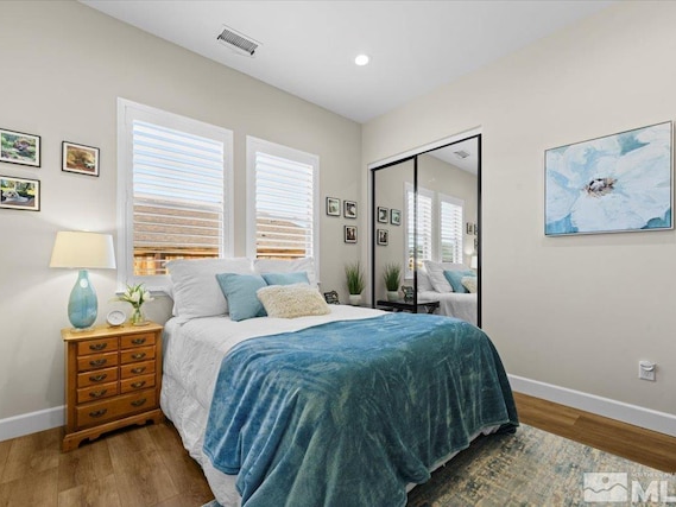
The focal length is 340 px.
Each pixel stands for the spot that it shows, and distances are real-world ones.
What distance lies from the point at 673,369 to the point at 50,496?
3.68 meters

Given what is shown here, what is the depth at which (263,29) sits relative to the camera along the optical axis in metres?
2.76

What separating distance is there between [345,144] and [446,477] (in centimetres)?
373

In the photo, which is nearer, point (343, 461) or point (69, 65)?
point (343, 461)

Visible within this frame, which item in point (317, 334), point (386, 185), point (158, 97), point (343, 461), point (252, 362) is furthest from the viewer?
point (386, 185)

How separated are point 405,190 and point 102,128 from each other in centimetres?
309

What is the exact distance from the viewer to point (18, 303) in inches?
85.0

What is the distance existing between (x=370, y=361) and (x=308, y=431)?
0.40 metres

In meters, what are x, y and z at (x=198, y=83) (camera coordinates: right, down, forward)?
(-1.28, -1.56, 3.08)

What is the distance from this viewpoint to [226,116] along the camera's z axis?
128 inches

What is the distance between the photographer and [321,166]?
13.5 feet

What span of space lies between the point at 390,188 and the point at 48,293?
11.6 feet

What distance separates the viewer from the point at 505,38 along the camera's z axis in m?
2.94

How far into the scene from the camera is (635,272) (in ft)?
8.10

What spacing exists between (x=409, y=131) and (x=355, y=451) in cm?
360

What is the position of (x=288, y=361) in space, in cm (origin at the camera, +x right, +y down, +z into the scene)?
(-21, 46, 145)

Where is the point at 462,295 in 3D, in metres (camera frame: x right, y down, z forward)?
(1.29, 0.43, 3.59)

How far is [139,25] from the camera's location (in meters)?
2.70

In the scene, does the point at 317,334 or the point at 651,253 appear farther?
the point at 651,253

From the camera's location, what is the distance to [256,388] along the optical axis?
56.0 inches

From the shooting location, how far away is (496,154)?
10.6ft

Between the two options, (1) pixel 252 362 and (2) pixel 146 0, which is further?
(2) pixel 146 0

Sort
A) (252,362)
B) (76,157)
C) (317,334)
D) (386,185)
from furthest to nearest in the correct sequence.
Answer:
(386,185) > (76,157) > (317,334) > (252,362)
